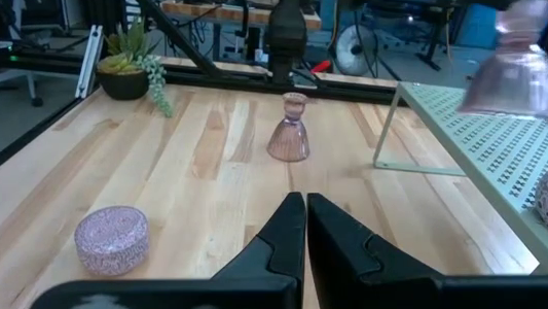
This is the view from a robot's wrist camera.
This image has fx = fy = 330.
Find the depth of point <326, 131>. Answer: It's roughly 23.8 inches from the lens.
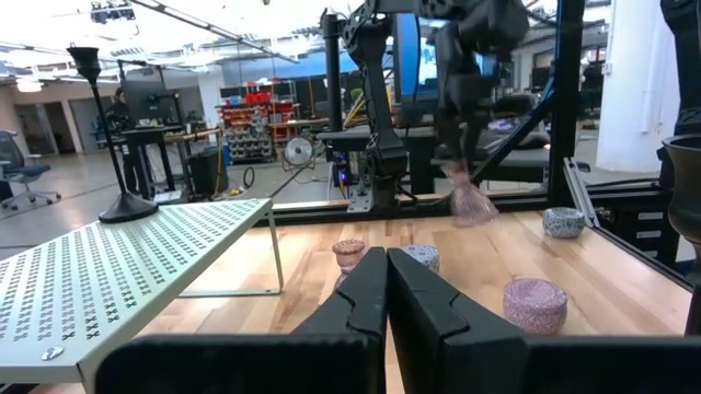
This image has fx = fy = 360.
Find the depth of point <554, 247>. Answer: It's roughly 23.0 inches from the lens.
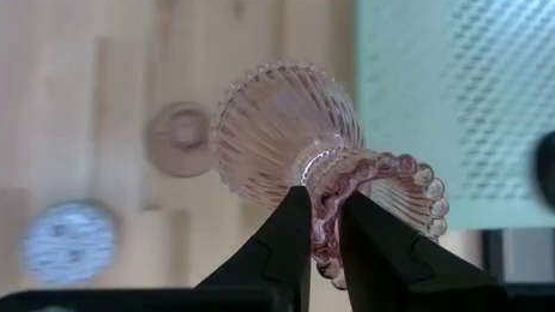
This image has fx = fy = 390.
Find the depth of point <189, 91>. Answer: It's roughly 14.6 inches from the lens.
